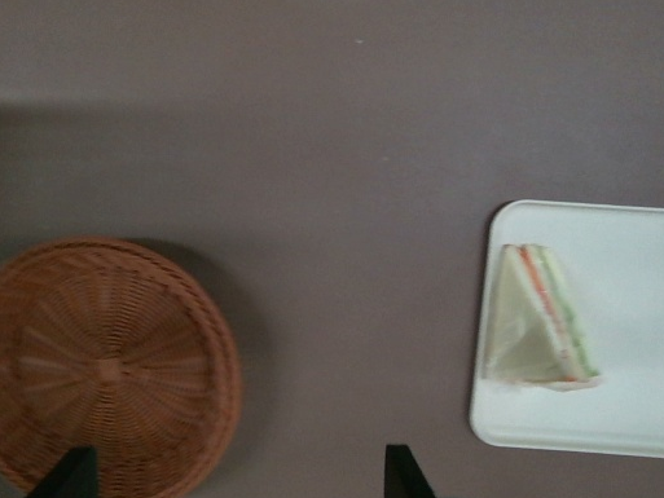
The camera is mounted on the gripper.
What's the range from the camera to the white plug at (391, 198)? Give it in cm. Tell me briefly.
No white plug in view, so I can't say.

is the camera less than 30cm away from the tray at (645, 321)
no

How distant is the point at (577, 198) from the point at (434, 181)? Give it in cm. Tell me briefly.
The direct distance between the point at (434, 181) and the point at (577, 198) works out to 15.0cm.

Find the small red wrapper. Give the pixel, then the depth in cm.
I'd need a view that shows the small red wrapper, and this one doesn't.

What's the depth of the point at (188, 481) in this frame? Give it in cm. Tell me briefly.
The camera sees the point at (188, 481) at a depth of 49.4cm.

